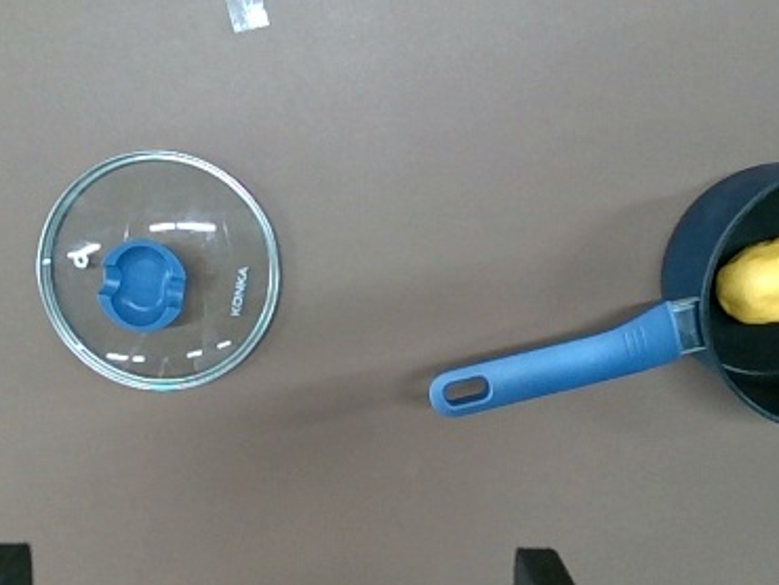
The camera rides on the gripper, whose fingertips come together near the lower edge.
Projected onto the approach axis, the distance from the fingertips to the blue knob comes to 0.372 m.
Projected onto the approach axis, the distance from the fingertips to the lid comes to 0.373 m.
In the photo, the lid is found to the left of the gripper.
